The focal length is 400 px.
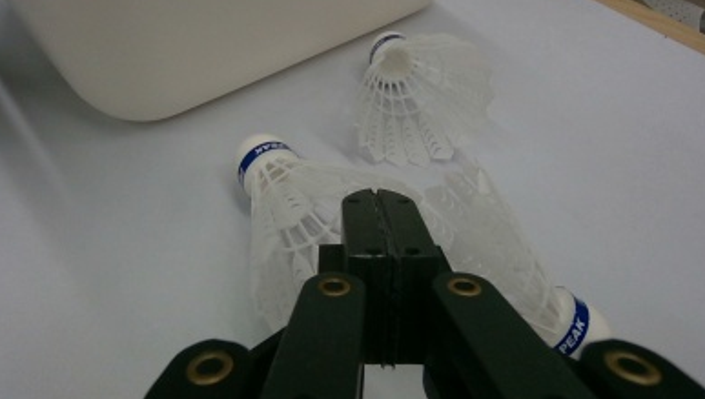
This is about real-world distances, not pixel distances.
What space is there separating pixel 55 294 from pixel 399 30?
23.8cm

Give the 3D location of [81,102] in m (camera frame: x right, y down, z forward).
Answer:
(-0.133, -0.047, 0.189)

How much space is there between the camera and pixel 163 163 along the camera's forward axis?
0.175 m

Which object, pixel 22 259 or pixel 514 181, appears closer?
pixel 22 259

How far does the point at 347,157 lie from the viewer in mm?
193

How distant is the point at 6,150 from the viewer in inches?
6.58

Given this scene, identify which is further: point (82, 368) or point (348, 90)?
point (348, 90)

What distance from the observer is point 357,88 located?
0.224 m

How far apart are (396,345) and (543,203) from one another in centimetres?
14.5

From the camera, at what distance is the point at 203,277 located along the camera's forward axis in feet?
0.484

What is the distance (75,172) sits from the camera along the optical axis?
6.53 inches

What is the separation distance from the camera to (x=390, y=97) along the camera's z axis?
0.214 m

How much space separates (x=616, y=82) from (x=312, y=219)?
245mm

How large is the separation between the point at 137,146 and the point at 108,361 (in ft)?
0.313

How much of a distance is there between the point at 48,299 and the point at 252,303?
71 millimetres

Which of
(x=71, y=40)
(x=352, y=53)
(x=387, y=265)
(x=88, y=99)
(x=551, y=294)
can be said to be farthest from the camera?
(x=352, y=53)

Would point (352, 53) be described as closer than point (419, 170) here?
No

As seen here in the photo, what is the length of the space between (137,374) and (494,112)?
21.1cm

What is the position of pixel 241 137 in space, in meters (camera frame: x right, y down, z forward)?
(-0.054, -0.030, 0.190)

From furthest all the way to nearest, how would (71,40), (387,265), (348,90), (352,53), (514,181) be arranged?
(352,53) > (348,90) > (514,181) > (71,40) > (387,265)

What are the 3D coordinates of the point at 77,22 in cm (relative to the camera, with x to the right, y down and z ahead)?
(-9.7, -6.2, 13.5)

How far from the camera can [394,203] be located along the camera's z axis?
0.102m

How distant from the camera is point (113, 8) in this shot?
135 millimetres
